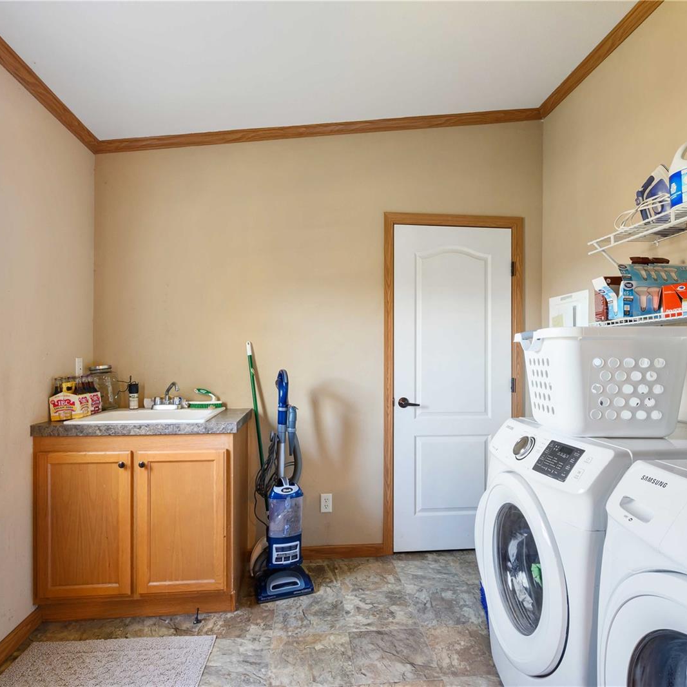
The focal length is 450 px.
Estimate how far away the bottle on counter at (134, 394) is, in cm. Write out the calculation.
Edge pixels: (131, 375), (132, 409)
Physical span ≈ 18.6 cm
Apparent span = sqrt((132 - 131)^2 + (409 - 375)^2) = 34 px
Distance = focal length * physical span / apparent span = 450 * 18.6 / 34 = 246.2 cm
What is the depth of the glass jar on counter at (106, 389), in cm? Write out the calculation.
Edge pixels: (100, 365), (117, 407)
Physical span ≈ 25.3 cm
Apparent span = sqrt((117 - 100)^2 + (407 - 365)^2) = 45 px
Distance = focal length * physical span / apparent span = 450 * 25.3 / 45 = 253.0 cm
